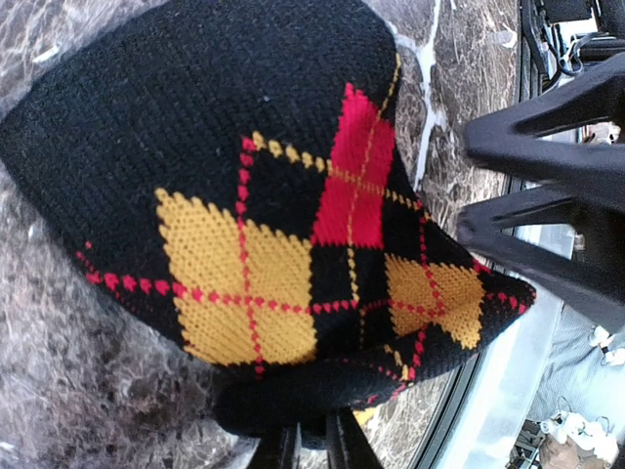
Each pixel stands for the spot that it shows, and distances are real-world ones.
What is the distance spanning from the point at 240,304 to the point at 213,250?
0.046 ft

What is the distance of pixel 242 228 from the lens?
0.208 ft

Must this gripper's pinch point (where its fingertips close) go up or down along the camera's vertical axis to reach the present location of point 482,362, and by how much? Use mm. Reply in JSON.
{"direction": "down", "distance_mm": 40}

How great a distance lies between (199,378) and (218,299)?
1.10 inches

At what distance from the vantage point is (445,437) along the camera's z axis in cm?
19.6

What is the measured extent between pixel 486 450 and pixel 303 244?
1.303ft

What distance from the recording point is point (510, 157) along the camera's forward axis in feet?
0.245

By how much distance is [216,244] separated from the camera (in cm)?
6.1

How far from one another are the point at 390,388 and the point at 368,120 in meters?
0.068

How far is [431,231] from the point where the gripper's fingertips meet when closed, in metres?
0.066

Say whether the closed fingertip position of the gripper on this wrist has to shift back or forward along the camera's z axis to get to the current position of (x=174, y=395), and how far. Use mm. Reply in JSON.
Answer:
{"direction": "back", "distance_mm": 19}

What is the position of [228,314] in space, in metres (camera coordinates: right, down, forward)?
(-0.016, 0.016, 0.066)

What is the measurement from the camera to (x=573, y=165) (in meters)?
0.064

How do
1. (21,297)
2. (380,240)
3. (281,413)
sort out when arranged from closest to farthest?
(21,297), (281,413), (380,240)

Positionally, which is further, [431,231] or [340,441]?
[431,231]

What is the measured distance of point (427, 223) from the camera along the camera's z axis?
100 mm

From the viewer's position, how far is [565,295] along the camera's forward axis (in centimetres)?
8.7

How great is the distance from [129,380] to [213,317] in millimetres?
27

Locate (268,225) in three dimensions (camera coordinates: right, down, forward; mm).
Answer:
(-7, -2, 67)

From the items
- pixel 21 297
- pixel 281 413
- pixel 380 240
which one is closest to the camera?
pixel 21 297

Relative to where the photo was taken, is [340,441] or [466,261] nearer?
[340,441]

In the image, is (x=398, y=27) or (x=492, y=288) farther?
(x=398, y=27)

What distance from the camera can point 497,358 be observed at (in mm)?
226

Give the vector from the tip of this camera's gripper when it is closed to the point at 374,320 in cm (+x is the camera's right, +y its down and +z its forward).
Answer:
(1.8, -2.7, 0.3)

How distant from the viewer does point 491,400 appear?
0.802ft

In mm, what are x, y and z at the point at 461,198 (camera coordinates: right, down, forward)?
(77, -18, 151)

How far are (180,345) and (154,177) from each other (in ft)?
0.107
